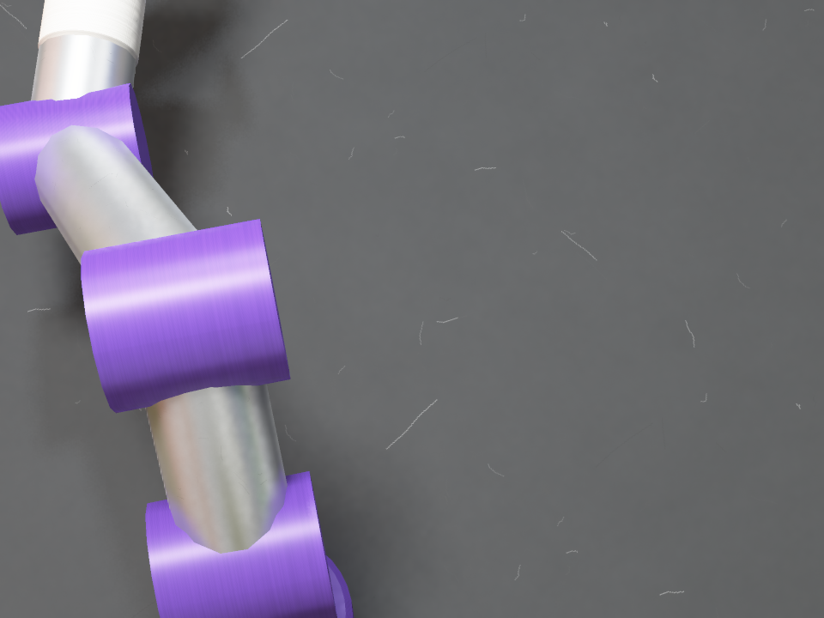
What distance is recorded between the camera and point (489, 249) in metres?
1.04

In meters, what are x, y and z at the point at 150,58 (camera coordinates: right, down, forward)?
(-0.195, -0.186, 1.109)

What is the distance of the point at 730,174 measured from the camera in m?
1.06

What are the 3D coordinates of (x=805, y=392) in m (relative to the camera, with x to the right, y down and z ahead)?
(0.262, 0.056, 0.990)

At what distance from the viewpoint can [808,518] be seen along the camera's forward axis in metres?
0.95

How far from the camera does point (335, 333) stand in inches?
39.84

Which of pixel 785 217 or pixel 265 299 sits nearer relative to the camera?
pixel 265 299

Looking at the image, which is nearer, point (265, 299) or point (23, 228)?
point (265, 299)

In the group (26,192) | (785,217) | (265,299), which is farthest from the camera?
(785,217)

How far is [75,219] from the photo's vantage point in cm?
80.7

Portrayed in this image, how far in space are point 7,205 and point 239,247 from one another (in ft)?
0.82

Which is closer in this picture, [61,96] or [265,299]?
[265,299]

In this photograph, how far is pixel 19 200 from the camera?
0.89 m

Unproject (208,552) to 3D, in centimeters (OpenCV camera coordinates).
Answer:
(-10.3, 12.2, 74.9)

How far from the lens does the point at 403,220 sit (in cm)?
104.9

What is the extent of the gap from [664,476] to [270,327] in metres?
0.37

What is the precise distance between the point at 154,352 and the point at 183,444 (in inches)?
2.27

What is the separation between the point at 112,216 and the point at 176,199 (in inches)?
11.25

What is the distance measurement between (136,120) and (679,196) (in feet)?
1.27

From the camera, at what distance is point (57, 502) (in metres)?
0.96

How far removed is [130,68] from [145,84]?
0.16 meters

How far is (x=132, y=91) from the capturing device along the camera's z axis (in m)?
0.93

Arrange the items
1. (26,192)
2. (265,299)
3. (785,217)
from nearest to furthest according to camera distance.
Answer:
1. (265,299)
2. (26,192)
3. (785,217)
